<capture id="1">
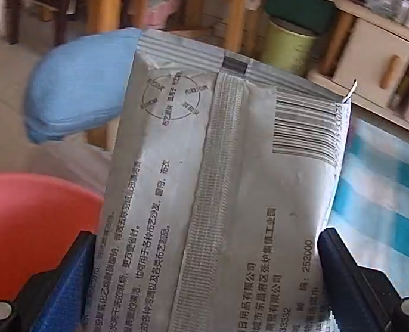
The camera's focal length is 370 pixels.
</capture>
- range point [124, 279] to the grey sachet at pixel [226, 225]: 3.5cm.
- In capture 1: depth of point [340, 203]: 33.9cm.
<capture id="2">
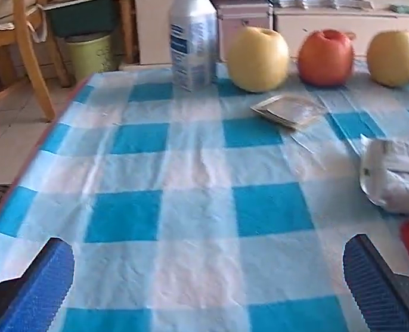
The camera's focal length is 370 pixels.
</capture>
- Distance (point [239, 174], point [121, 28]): 135.1cm.
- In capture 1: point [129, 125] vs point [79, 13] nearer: Point [129, 125].
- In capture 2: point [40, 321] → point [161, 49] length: 144.2cm.
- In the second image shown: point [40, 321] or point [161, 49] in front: Point [40, 321].
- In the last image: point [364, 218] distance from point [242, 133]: 15.4cm.
